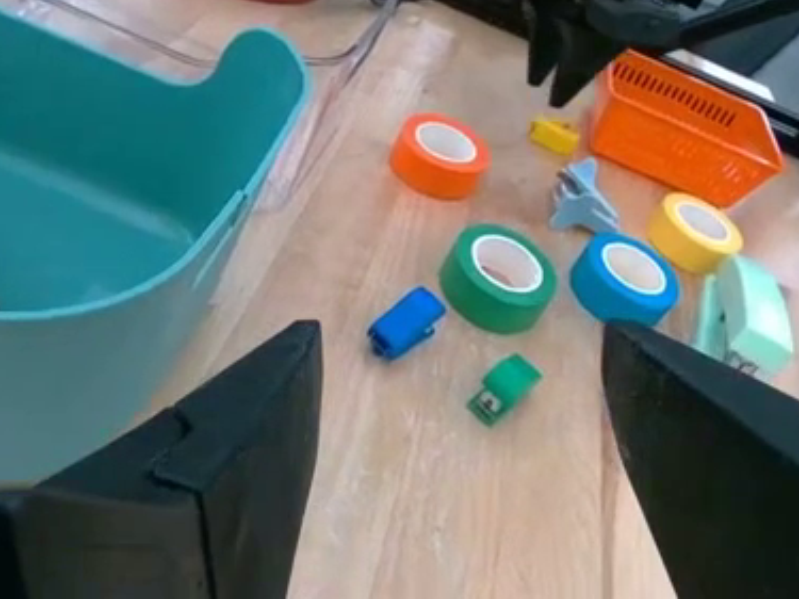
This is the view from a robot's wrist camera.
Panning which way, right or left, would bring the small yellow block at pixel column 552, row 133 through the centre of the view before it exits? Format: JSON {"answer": "right"}
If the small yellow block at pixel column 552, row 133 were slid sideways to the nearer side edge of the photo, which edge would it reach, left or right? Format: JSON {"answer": "right"}
